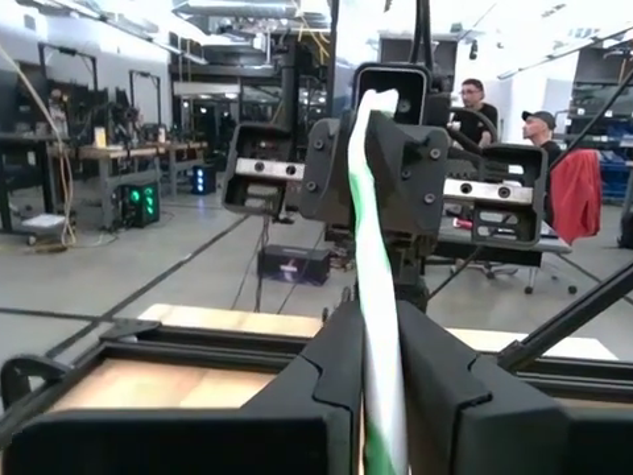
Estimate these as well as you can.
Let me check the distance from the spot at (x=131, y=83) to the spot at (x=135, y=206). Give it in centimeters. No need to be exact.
156 centimeters

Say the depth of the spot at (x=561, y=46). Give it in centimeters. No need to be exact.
466 centimeters

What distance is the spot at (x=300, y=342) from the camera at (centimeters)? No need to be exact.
60 centimeters

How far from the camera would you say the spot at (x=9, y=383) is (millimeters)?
497 millimeters

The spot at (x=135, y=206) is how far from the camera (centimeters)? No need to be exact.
477 centimeters

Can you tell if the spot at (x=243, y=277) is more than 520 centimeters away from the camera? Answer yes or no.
no

